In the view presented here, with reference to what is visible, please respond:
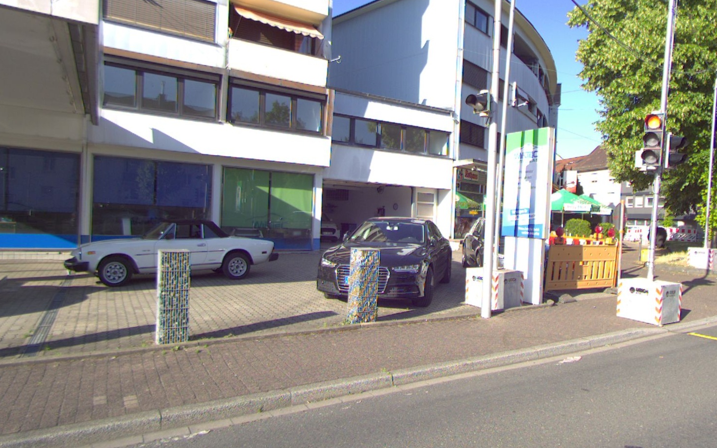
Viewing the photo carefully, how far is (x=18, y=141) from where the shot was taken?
14.4m

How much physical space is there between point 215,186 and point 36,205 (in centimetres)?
490

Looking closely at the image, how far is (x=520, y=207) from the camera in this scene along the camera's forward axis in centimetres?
860

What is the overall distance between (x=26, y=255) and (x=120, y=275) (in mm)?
6125

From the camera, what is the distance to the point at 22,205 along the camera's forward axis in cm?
1454

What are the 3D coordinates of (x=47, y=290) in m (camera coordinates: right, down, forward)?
(-5.36, 1.11, 8.87)

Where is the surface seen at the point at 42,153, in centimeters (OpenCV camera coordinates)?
(-899, -194, 1471)

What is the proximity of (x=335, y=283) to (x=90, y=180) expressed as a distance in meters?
11.1

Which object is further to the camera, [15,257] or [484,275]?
[15,257]

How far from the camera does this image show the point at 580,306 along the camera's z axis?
8.09 metres

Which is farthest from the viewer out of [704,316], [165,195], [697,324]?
[165,195]

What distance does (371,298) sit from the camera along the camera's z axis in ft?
24.6

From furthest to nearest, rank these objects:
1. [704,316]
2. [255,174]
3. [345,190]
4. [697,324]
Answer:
[345,190] → [255,174] → [704,316] → [697,324]

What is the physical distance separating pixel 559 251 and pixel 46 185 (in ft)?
46.4

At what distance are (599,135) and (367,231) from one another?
1136cm

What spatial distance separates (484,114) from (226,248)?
657 centimetres

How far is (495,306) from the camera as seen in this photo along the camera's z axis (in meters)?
7.64

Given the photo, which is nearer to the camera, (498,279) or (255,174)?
(498,279)

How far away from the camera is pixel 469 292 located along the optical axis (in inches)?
323

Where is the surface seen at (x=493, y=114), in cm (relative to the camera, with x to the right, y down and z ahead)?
(205, -160, 719)

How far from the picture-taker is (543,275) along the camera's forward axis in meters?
9.43

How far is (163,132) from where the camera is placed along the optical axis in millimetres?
15375

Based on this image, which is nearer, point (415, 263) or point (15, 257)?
point (415, 263)
